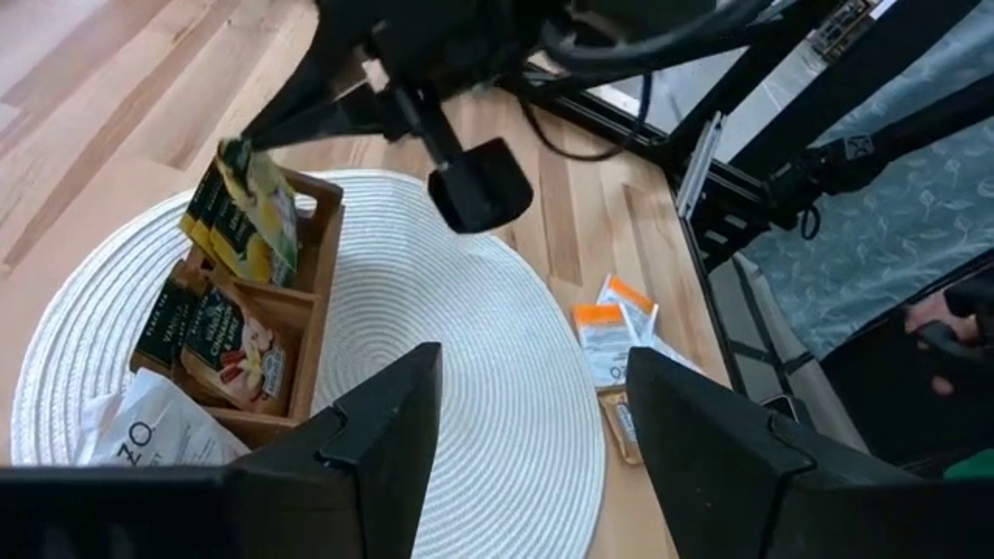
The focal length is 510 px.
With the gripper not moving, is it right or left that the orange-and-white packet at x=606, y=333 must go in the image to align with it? Left.
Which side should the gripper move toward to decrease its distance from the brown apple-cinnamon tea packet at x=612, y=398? Right.
